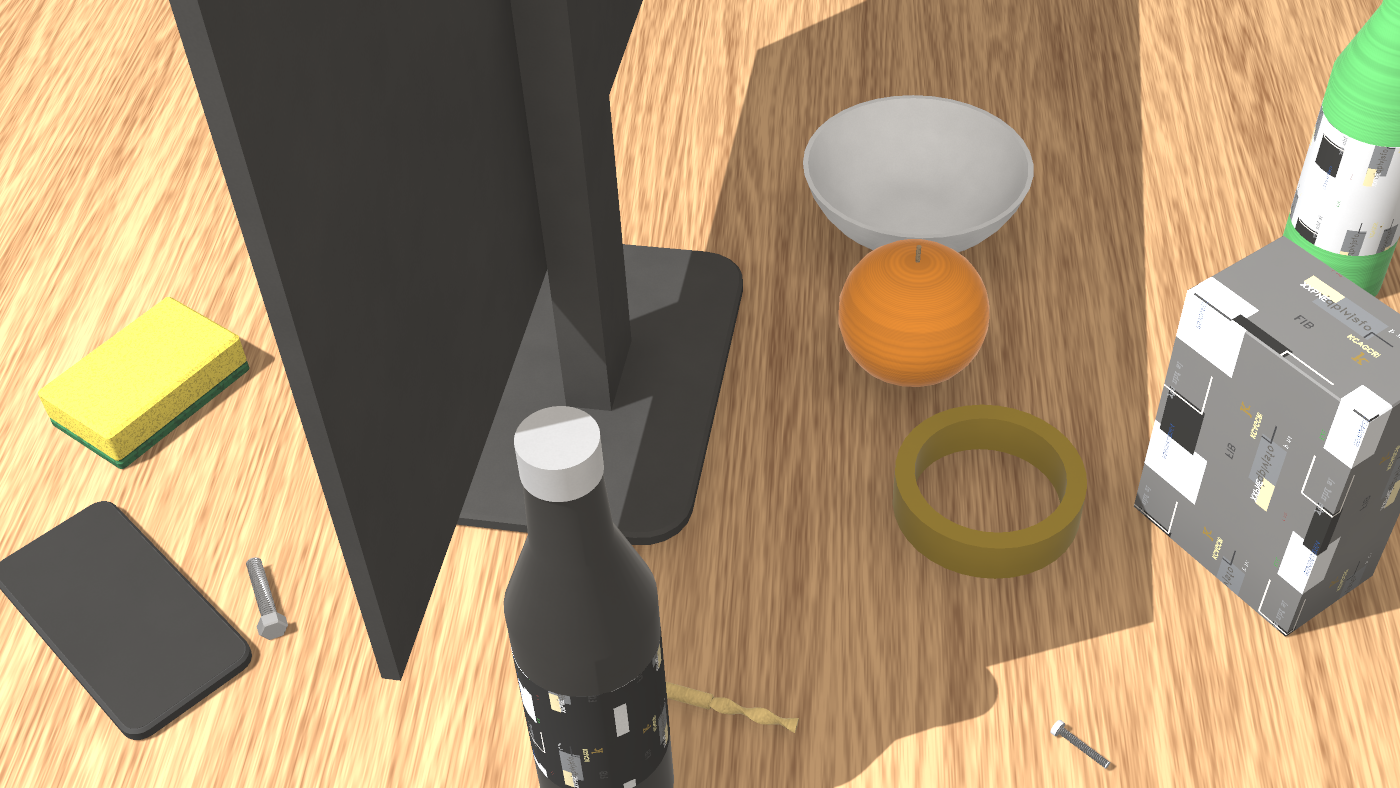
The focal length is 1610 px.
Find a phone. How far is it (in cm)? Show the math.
Position in the image: (122, 619)
Edge pixels: (64, 664), (176, 569)
Apparent size = sqrt((176 - 64)^2 + (664 - 569)^2) = 147 px
Actual size: about 6.9 cm
Depth = focal length * actual size / apparent size = 1610 * 6.9 / 147 = 75.6 cm
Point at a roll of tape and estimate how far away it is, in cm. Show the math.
Position in the image: (977, 544)
Edge pixels: (895, 472), (1081, 510)
Apparent size = sqrt((1081 - 895)^2 + (510 - 472)^2) = 190 px
Actual size: about 9.3 cm
Depth = focal length * actual size / apparent size = 1610 * 9.3 / 190 = 78.8 cm
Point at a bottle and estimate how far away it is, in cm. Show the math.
Position in the image: (584, 620)
Edge pixels: (504, 607), (656, 592)
Apparent size = sqrt((656 - 504)^2 + (607 - 592)^2) = 153 px
Actual size: about 5.8 cm
Depth = focal length * actual size / apparent size = 1610 * 5.8 / 153 = 61.0 cm
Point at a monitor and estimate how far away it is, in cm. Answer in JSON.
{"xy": [441, 262], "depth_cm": 63.9}
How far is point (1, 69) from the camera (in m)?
1.134
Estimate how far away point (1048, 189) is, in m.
1.003
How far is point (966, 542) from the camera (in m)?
0.783
